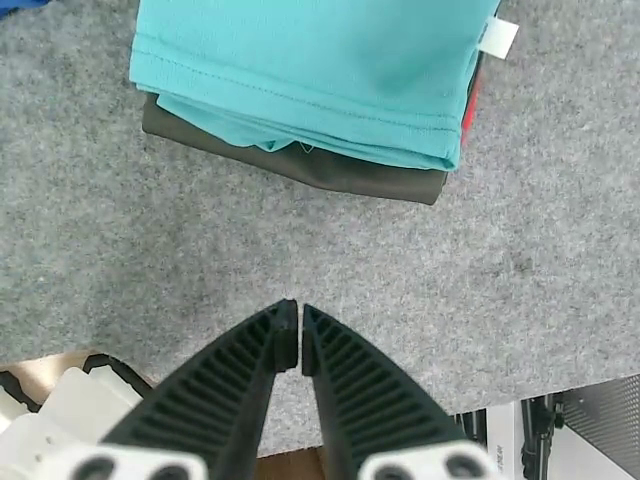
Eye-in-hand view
What is the depth value of the point at 289,394?
(1) 12.9 cm (2) 28.3 cm
2
depth from camera for the point at 418,459
(1) 3.5 cm (2) 15.7 cm (3) 7.4 cm
3
What's the z-distance of the point at 264,347 from the camera?
(1) 11.3 cm (2) 6.5 cm (3) 19.8 cm
1
